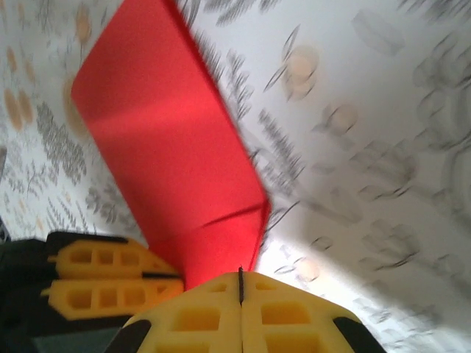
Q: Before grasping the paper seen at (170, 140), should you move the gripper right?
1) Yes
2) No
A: 2
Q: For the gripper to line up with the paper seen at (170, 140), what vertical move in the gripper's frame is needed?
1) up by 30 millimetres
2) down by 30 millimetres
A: 1
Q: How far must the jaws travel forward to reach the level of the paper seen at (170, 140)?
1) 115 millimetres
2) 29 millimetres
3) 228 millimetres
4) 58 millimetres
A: 4
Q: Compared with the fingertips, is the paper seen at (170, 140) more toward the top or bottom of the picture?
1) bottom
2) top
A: 2
